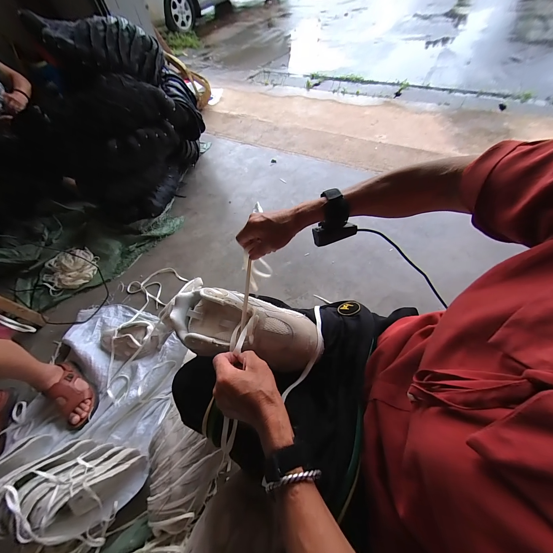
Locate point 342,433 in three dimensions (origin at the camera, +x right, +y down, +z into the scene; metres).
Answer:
(0.093, 0.221, 0.342)

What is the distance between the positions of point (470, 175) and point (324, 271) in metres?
0.878

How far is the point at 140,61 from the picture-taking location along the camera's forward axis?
1166 millimetres

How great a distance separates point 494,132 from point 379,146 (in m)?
0.937

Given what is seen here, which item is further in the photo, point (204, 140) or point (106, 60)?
point (204, 140)

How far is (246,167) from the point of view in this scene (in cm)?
178.0

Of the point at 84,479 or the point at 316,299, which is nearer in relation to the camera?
the point at 84,479

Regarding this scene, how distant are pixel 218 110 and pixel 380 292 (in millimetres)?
2385

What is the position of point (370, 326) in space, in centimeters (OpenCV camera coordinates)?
(16.3, 8.7, 42.1)

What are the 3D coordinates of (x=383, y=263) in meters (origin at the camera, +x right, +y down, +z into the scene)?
(0.507, -0.063, 1.151)

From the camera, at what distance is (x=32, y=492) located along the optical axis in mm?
682

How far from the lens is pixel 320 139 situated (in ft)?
6.299

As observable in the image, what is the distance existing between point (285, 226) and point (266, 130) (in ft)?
6.652

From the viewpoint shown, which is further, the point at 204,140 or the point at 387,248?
the point at 204,140

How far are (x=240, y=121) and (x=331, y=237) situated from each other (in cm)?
223.8

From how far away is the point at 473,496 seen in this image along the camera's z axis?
6.53 inches

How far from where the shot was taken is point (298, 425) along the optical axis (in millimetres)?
349

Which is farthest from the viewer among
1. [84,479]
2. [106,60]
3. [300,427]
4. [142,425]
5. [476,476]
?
[106,60]

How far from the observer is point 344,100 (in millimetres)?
2363

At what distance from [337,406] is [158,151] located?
1464 mm

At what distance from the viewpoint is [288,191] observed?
1628 mm

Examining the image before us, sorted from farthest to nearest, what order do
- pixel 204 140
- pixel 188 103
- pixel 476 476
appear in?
pixel 204 140, pixel 188 103, pixel 476 476

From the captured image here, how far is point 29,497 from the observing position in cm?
67.5
